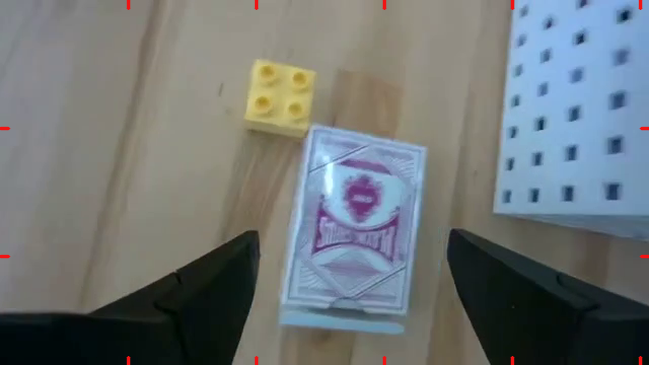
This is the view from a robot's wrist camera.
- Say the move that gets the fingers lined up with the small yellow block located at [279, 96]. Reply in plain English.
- Adjust 34 mm to the left and 41 mm up.
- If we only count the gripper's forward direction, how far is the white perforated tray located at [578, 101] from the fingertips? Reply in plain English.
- 66 mm forward.
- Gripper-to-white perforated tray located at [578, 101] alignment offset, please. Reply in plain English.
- Slide 112 mm to the right and 40 mm up.
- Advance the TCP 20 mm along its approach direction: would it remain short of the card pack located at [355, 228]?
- yes
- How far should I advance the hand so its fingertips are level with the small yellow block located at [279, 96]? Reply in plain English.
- Roughly 72 mm ahead of the tips.
